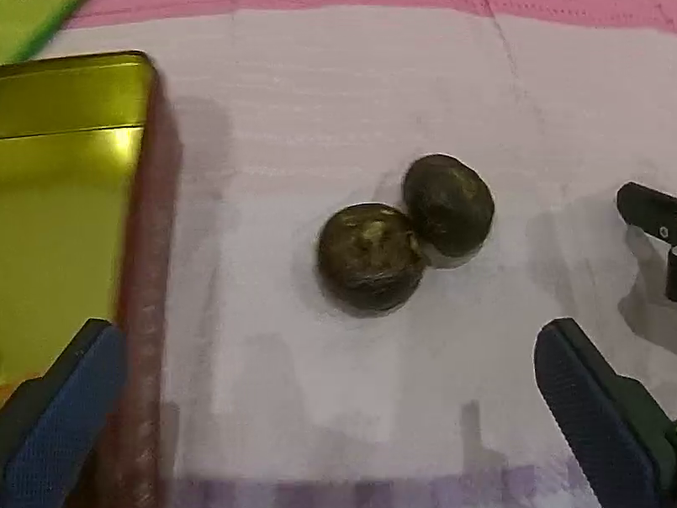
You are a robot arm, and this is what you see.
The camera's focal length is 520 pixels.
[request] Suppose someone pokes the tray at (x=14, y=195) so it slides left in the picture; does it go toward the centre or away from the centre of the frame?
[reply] away from the centre
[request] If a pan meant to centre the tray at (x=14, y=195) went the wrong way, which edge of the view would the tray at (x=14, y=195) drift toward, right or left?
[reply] left
